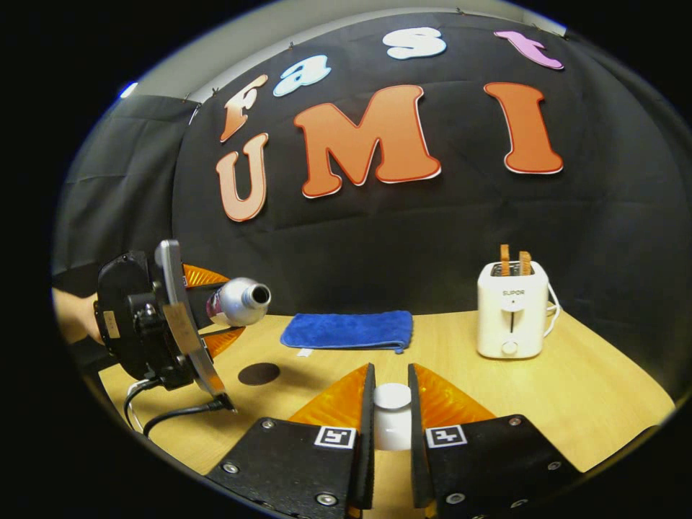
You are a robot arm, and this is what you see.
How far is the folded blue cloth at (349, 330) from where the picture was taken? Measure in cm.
54.3 centimetres.
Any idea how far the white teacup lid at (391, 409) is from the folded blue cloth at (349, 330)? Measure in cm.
46.3 centimetres.
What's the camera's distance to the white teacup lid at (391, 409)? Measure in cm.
9.4 centimetres.
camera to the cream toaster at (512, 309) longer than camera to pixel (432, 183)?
No.
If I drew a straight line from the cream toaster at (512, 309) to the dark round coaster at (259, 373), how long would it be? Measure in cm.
49.8 centimetres.
